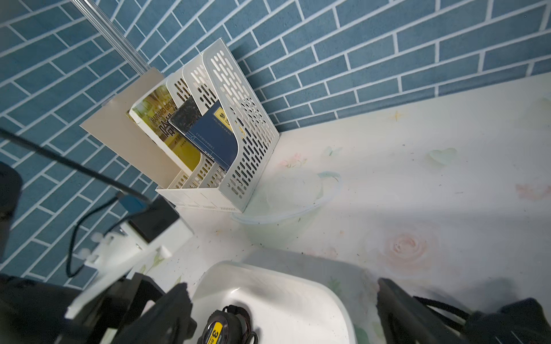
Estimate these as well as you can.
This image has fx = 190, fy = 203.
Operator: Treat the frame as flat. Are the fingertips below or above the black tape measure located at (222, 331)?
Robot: above
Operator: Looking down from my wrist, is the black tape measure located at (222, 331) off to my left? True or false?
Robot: true
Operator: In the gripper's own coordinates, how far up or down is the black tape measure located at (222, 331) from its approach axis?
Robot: down by 8.4 inches
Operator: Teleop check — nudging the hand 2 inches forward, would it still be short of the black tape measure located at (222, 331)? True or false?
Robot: true
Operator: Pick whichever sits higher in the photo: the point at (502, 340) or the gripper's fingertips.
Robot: the gripper's fingertips
